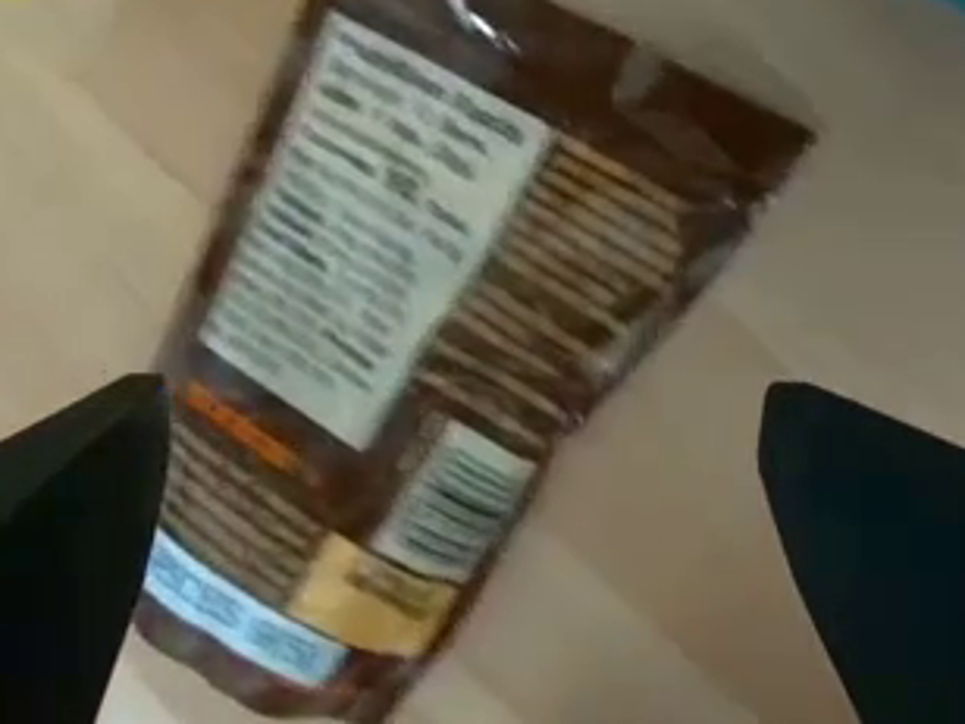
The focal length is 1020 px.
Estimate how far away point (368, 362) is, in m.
0.17
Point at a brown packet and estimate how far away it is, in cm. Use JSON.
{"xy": [433, 327], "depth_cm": 16.8}
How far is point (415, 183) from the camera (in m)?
0.17
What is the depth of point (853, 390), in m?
0.15
